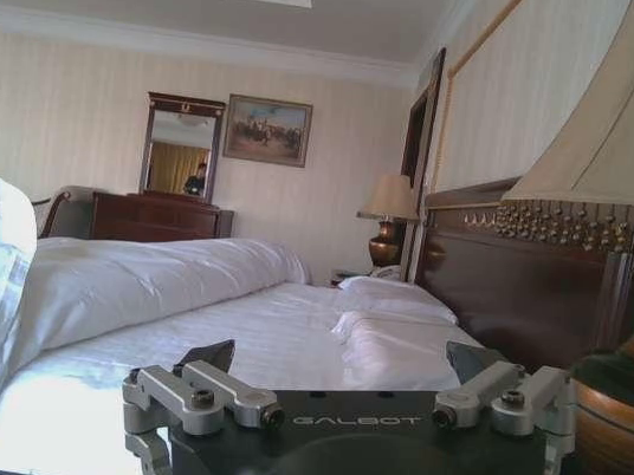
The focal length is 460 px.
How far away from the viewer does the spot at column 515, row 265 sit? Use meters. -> 1.394
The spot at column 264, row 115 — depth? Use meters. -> 4.442
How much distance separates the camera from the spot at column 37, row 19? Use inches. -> 175.4
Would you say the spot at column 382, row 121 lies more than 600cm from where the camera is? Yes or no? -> No
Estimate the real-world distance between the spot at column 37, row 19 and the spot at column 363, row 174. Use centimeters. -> 347.4
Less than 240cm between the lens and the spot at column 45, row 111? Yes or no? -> No
